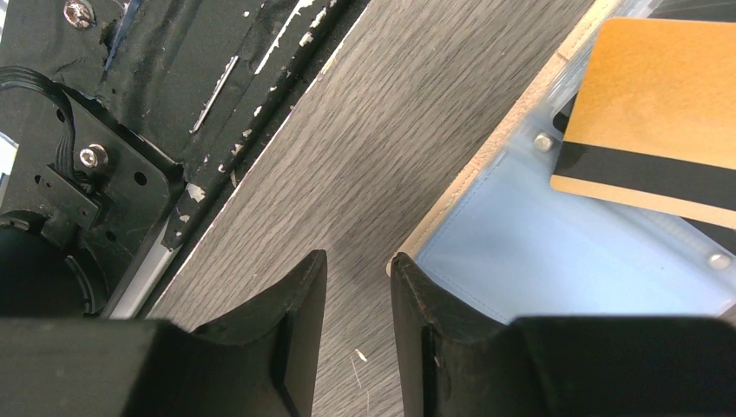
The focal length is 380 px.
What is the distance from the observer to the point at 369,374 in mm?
189

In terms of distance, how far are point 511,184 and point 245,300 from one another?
0.447ft

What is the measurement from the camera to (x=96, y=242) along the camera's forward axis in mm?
184

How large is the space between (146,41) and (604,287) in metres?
0.193

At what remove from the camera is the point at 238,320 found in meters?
0.079

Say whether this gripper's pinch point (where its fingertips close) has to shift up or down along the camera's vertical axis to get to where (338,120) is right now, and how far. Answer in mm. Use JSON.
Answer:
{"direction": "up", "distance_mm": 53}

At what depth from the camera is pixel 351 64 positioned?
0.132m

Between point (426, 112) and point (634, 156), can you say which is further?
point (426, 112)

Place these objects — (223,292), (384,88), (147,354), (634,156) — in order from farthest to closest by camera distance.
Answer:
1. (223,292)
2. (384,88)
3. (634,156)
4. (147,354)

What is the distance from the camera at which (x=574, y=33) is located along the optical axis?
112 millimetres

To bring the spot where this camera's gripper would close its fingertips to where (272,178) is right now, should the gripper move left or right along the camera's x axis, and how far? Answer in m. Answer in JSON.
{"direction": "left", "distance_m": 0.035}

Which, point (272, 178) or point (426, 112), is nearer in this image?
point (426, 112)

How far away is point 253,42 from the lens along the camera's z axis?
0.135 meters

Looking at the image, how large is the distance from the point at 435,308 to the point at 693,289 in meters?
0.105

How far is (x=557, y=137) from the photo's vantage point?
121mm

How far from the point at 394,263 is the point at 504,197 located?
0.044 metres

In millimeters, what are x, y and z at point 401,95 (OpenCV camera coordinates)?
(13, -41, 132)

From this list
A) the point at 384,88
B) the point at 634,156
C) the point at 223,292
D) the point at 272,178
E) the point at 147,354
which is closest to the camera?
the point at 147,354

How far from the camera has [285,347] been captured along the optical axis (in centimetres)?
6.9

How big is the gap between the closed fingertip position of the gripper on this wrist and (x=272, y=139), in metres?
0.058

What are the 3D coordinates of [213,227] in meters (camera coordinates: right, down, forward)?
(-0.070, 0.007, 0.174)

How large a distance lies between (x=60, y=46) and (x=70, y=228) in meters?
0.086

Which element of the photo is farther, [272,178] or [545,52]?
[272,178]

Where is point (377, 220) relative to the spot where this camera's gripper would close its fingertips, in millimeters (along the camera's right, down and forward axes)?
(9, -15, 4)

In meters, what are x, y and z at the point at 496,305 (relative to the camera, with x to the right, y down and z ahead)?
(0.052, 0.036, 0.146)

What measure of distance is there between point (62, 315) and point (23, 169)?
0.072 m

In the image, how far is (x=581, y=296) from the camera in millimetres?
136
